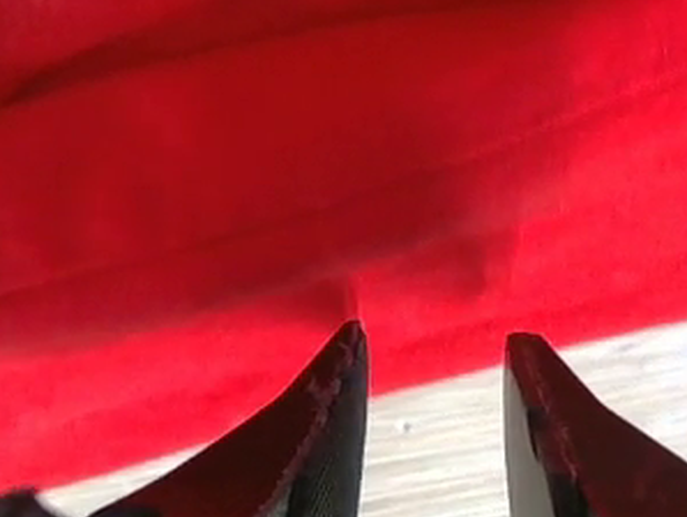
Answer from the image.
Q1. Can you tell how far pixel (383, 213) is from the camera?
A1. 112 mm

Q2. Is the gap between the camera and pixel (287, 280) smaller than 200 mm?
A2. yep

Q3. Which lies at the greater depth: pixel (526, 416) or pixel (340, 361)?
A3. pixel (340, 361)

